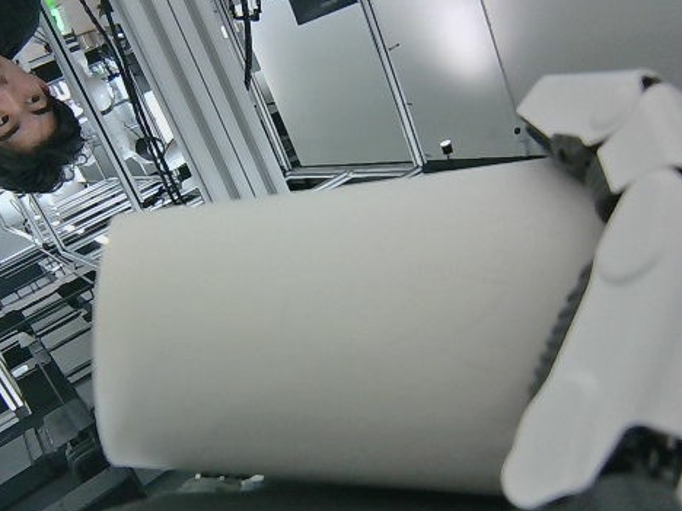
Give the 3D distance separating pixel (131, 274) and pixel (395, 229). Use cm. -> 5.5 centimeters
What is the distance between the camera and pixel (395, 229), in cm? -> 12.5 centimeters
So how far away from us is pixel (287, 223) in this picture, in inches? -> 5.2 inches
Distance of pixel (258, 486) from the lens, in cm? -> 13.4 centimeters
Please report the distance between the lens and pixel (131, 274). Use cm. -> 13.7 centimeters
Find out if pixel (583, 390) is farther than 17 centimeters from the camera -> No
